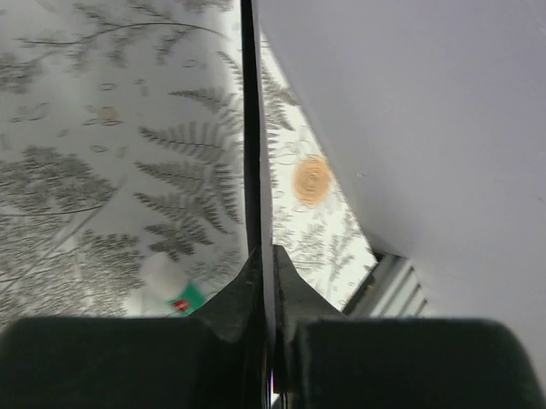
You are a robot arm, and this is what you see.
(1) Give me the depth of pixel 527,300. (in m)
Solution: 0.335 m
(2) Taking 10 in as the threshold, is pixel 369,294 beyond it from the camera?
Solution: yes
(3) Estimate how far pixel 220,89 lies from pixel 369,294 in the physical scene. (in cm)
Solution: 25.1 cm
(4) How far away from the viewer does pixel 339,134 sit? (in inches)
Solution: 12.1 in
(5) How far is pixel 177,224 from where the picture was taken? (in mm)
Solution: 231 mm
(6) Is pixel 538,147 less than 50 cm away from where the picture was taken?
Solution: yes
